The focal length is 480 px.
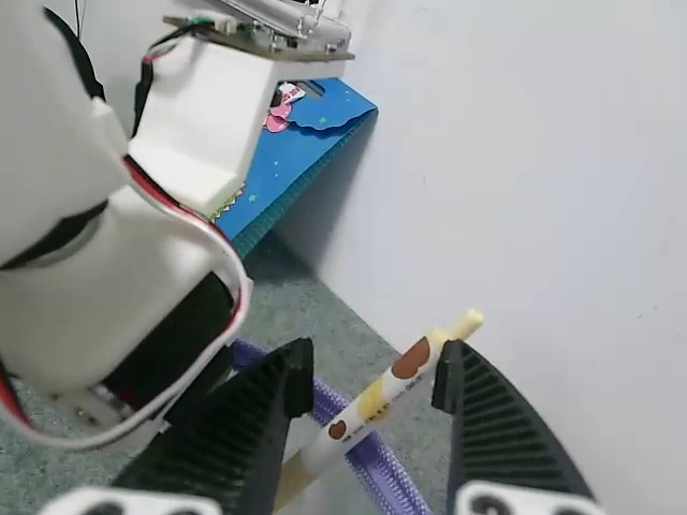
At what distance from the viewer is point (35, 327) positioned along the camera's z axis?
0.089 m

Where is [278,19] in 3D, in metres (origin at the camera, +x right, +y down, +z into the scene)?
(-0.092, -0.290, 0.590)

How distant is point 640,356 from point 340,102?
0.385 m

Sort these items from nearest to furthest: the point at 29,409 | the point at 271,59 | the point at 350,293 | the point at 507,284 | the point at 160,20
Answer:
1. the point at 271,59
2. the point at 29,409
3. the point at 507,284
4. the point at 350,293
5. the point at 160,20

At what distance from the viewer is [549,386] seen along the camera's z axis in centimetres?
42.4

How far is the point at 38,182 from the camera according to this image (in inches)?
2.73

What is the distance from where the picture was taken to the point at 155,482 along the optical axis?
7.6 centimetres

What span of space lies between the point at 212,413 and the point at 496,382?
60 millimetres

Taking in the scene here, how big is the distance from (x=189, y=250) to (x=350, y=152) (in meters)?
0.479

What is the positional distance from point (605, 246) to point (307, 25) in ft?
1.285

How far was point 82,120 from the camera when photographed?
7.1cm

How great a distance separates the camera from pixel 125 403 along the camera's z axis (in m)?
0.096

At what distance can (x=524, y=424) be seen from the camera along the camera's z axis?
0.302 ft

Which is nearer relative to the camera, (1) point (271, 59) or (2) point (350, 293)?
(1) point (271, 59)

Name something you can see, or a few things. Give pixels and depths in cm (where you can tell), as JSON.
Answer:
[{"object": "blue sheet", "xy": [311, 140], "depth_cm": 53.7}, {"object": "pen", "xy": [397, 381]}]

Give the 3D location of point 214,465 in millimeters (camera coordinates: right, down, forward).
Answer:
(-24, 35, 82)

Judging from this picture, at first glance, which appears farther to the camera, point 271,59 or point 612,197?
point 612,197

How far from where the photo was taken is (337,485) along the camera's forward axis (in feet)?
1.202
